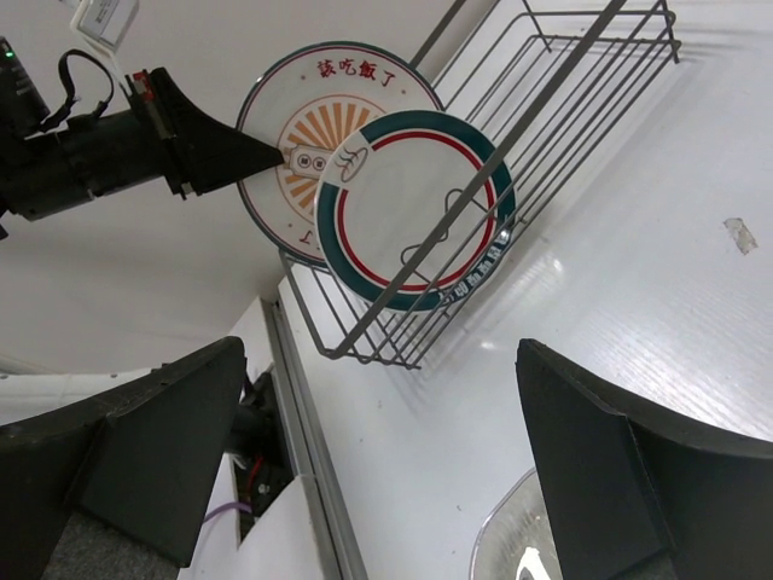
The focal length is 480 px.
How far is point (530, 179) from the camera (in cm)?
47.1
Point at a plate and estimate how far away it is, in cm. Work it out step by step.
Pixel: (331, 87)
Edges: (254, 220), (382, 50)
Apparent span = √((382 - 254)² + (220 - 50)²) = 213 px
True span ≈ 17.8 cm
Depth = focal length × true span / apparent span = 480 × 17.8 / 213 = 40.1 cm
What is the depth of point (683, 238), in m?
0.332
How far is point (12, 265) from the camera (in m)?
0.674
